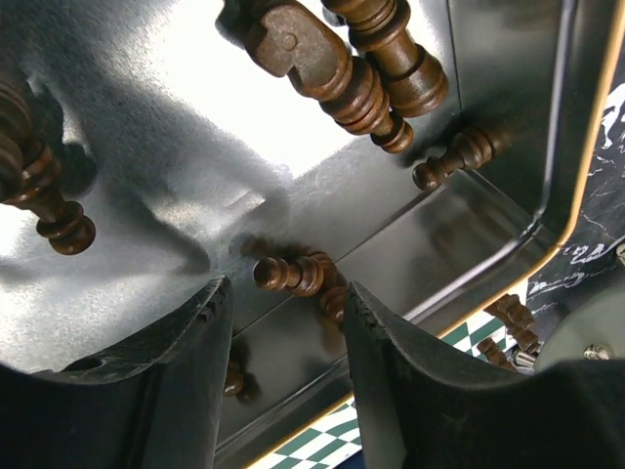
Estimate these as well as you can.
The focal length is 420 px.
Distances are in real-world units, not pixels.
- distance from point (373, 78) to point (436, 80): 0.019 m
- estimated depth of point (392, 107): 0.127 m
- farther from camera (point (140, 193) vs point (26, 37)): point (140, 193)
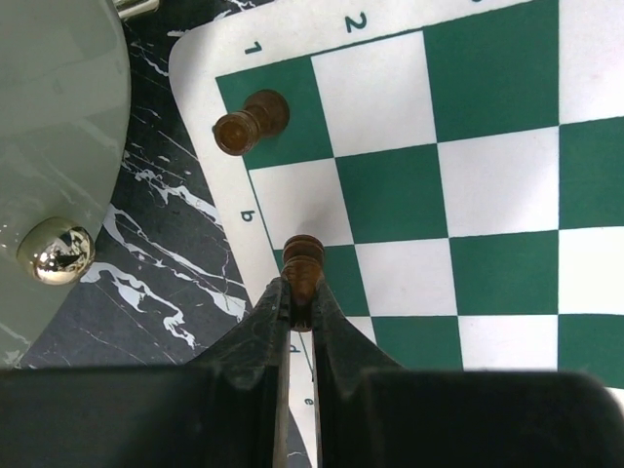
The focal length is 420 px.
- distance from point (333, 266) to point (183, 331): 0.103 m
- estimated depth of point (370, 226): 0.167 m
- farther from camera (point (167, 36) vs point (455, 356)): point (455, 356)
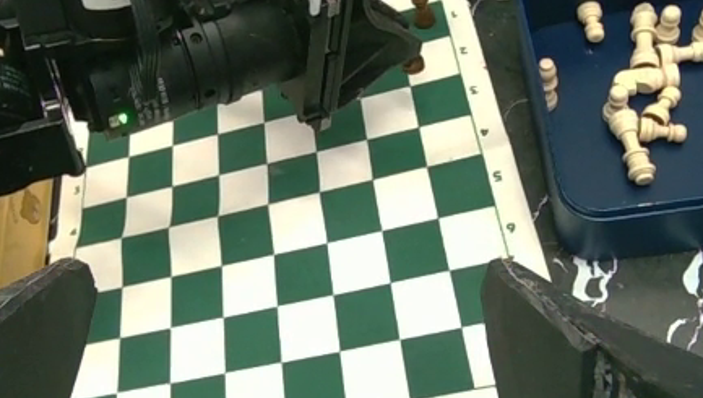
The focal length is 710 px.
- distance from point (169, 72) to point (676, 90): 0.312 m
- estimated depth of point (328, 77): 0.376 m
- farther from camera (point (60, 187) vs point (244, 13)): point (60, 187)
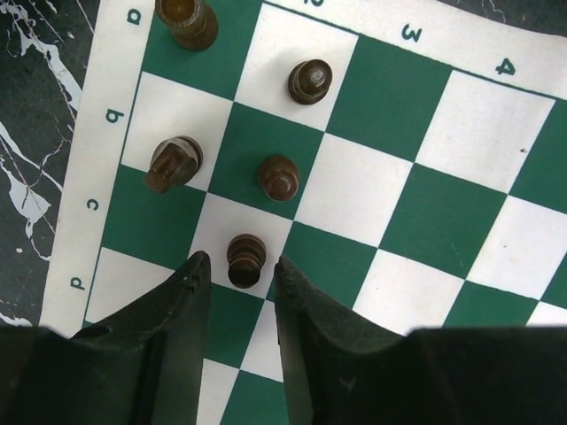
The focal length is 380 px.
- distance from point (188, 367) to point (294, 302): 0.031 m
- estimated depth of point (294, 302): 0.095 m
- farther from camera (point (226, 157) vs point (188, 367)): point (226, 157)
